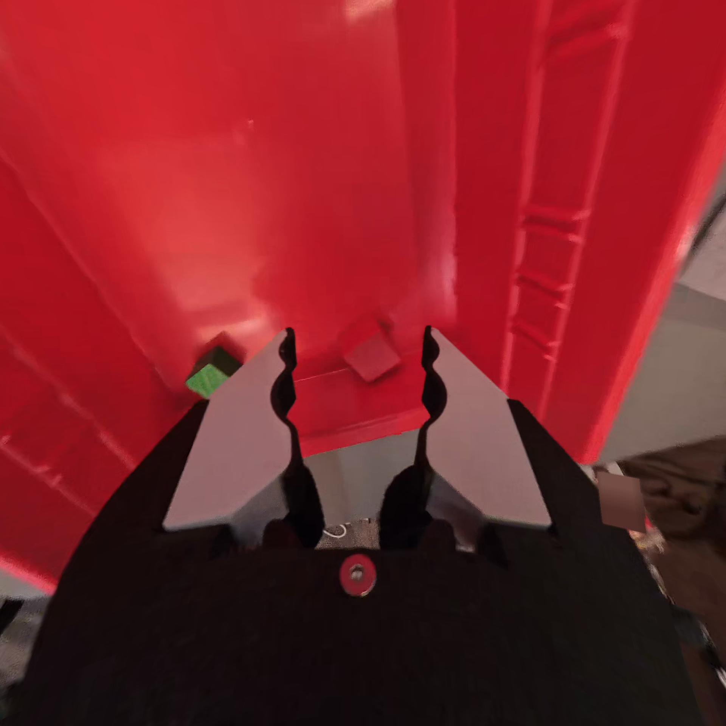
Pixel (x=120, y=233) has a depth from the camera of 14.0 cm.
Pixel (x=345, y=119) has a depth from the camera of 13.1 cm.
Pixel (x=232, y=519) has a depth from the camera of 6.1 cm.
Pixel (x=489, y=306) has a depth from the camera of 15.4 cm.
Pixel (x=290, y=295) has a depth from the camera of 16.9 cm.
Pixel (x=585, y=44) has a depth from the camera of 7.8 cm.
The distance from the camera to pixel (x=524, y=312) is 13.2 cm.
